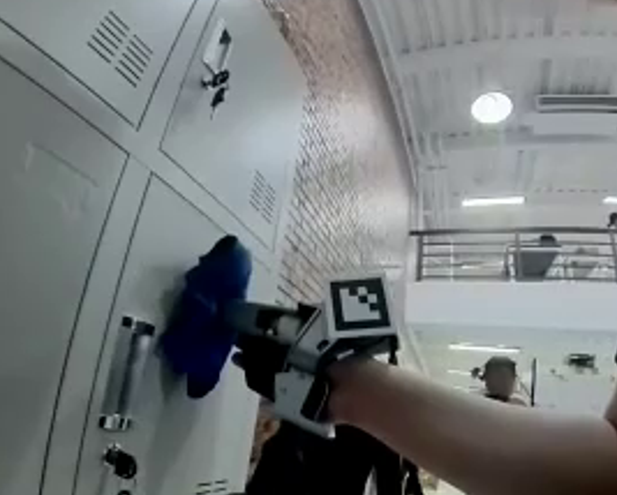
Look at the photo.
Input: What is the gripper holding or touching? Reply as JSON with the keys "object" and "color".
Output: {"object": "cloth", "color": "blue"}
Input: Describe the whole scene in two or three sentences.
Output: An arm with a hand-held gripper device is pressing a blue cloth against a set of light grey metal lockers. A brick wall runs behind the lockers, and the room has a white ceiling with lights. In the background there is an upper level with a railing, and a person's head is visible below it.
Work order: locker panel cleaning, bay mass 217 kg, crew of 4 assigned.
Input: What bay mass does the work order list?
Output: 217 kg
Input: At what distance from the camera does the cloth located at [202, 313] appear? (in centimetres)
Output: Approximately 34.9 centimetres.
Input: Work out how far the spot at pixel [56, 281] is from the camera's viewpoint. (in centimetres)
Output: Approximately 22.5 centimetres.
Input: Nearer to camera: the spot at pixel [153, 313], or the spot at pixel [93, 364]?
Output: The spot at pixel [93, 364].
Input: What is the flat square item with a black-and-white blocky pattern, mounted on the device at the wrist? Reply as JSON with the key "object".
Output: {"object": "fiducial marker"}
